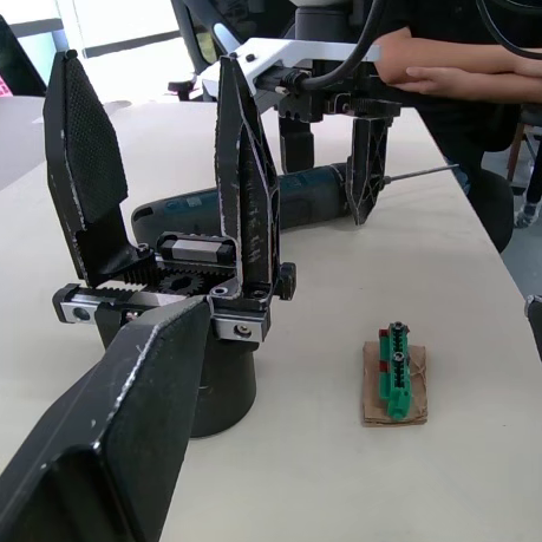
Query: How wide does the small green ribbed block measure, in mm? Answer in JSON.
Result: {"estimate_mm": 14}
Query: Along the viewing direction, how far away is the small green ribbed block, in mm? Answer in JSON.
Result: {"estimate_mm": 222}
